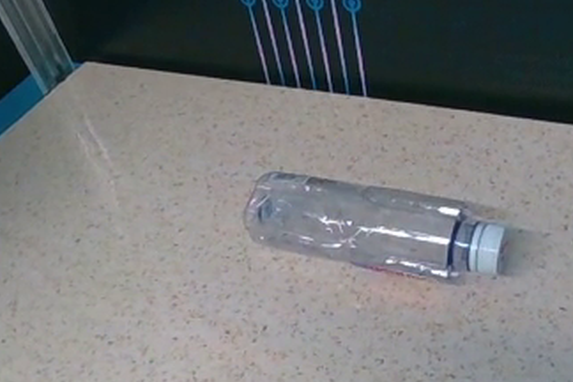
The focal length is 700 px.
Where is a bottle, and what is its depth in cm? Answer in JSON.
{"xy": [398, 230], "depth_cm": 45.3}
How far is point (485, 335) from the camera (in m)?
0.43
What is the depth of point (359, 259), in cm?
47.1
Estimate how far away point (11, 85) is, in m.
0.84
